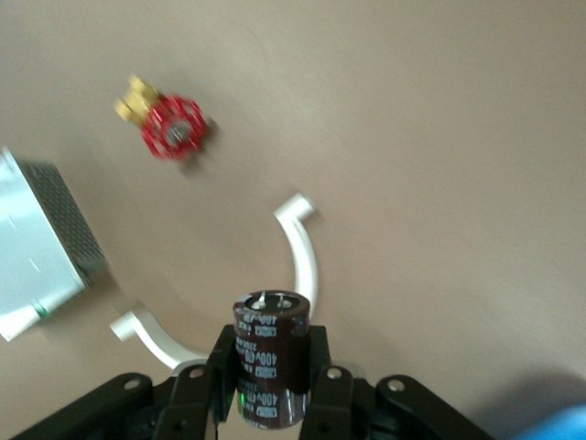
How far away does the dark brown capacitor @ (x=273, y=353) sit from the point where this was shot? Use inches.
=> Approx. 5.1 in
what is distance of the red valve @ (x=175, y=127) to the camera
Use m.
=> Approx. 0.265 m
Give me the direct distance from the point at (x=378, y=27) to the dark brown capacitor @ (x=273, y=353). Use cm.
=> Approx. 24.9 cm
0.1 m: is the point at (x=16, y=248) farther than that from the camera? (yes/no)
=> Yes
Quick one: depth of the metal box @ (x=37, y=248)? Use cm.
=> Approx. 29.2 cm
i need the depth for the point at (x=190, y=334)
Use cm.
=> Approx. 30.7 cm
